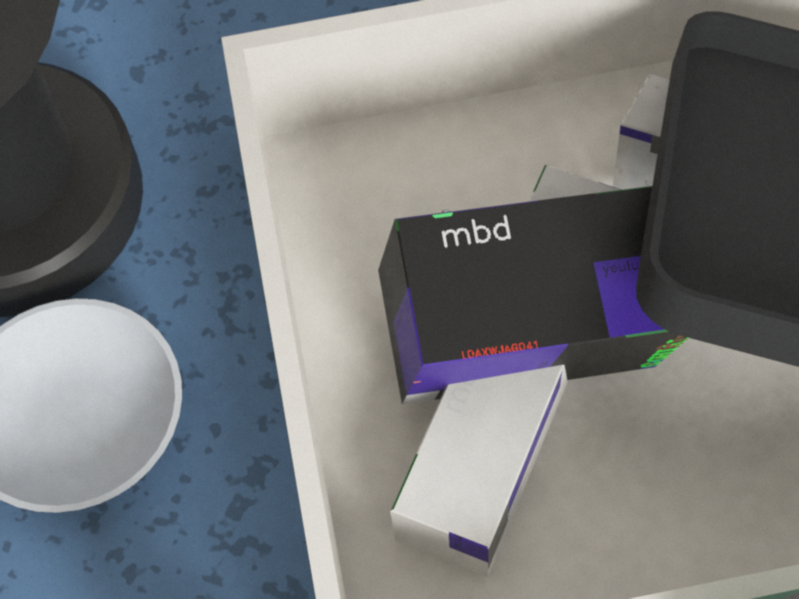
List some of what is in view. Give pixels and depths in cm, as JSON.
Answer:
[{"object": "box", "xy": [519, 292], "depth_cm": 60.2}]

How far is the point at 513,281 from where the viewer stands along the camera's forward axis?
603mm

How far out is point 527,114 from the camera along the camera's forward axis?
740 mm

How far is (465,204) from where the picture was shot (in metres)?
0.718

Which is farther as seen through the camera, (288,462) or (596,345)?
(288,462)

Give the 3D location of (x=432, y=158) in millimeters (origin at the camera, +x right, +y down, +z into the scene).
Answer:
(16, -69, 731)

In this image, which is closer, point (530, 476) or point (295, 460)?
point (295, 460)

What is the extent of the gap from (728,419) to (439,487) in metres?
0.141

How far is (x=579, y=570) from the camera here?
24.93 inches

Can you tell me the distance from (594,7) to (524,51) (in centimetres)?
4.1

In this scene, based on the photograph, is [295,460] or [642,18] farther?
[642,18]

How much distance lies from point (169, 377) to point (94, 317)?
1.91 inches

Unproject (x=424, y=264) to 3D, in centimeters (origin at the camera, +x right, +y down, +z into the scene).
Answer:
(1.0, -1.4, 60.1)

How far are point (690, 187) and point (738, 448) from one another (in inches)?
4.76

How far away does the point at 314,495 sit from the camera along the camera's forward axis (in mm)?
578

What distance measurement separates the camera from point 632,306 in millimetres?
606

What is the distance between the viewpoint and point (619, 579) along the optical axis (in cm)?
63.0

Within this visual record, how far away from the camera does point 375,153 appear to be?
73.4 cm
